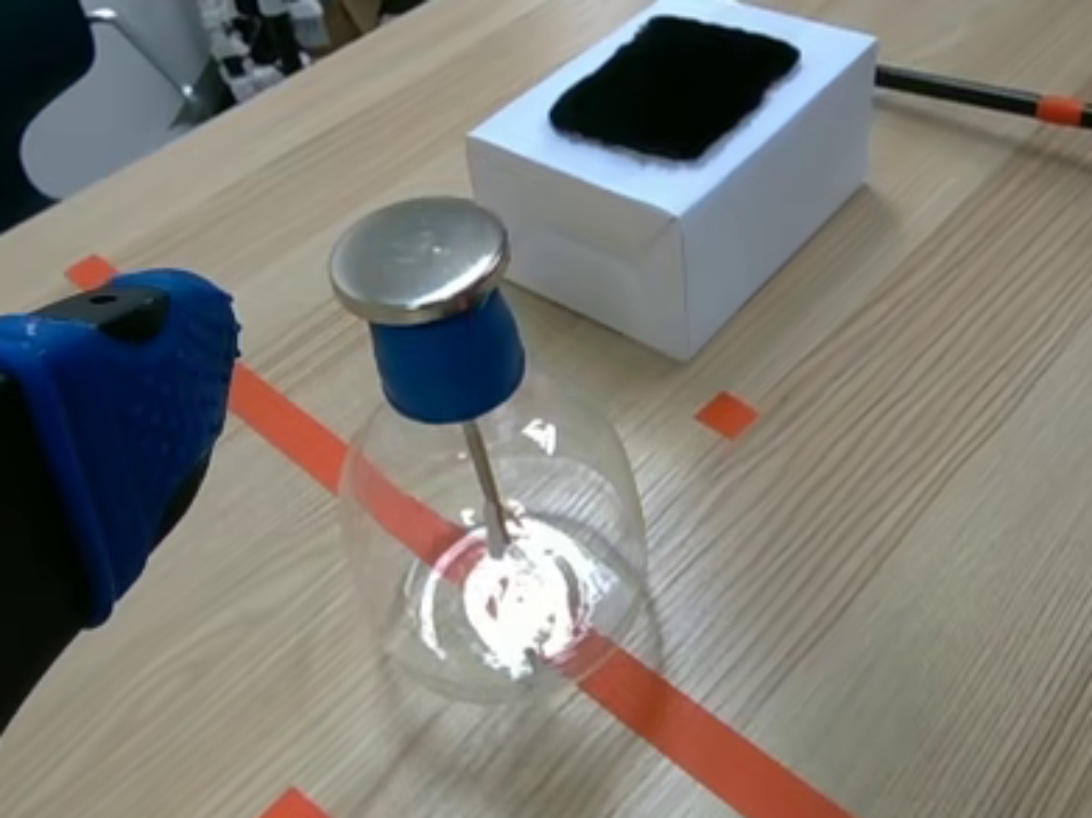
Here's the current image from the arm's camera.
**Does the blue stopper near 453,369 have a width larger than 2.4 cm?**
yep

